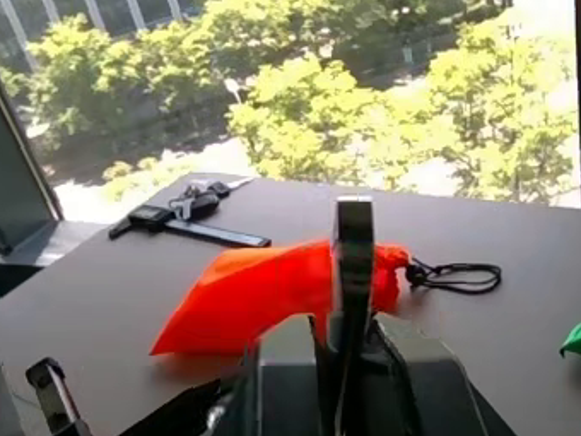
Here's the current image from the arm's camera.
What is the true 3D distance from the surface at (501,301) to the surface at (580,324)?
Looks like 58 mm.
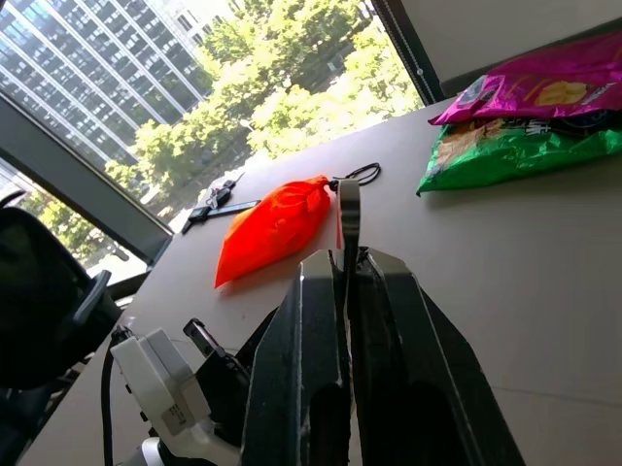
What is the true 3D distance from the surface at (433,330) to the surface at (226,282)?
Looks like 519 mm.
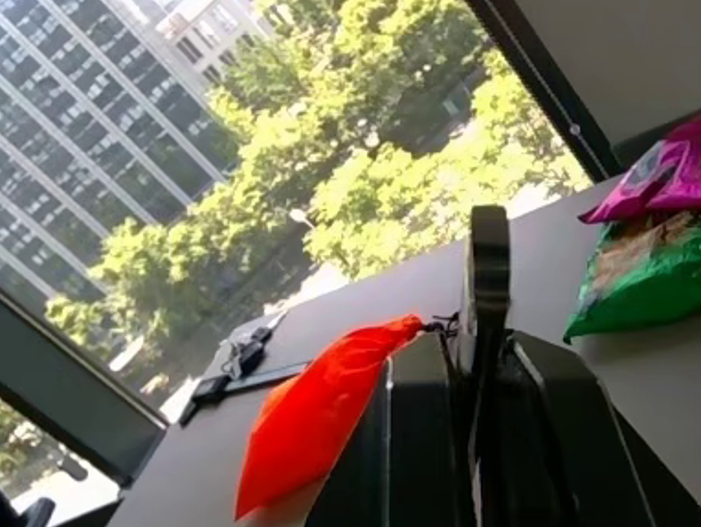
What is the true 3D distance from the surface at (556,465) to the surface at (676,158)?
Looks like 456 mm.
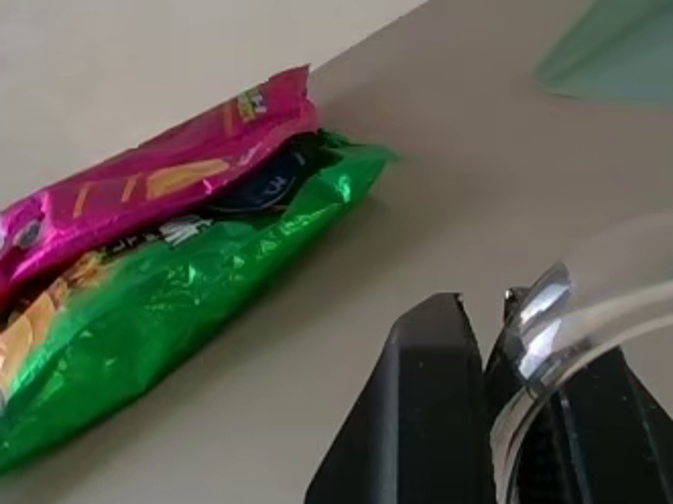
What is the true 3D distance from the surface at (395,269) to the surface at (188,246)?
Looks like 78 mm.
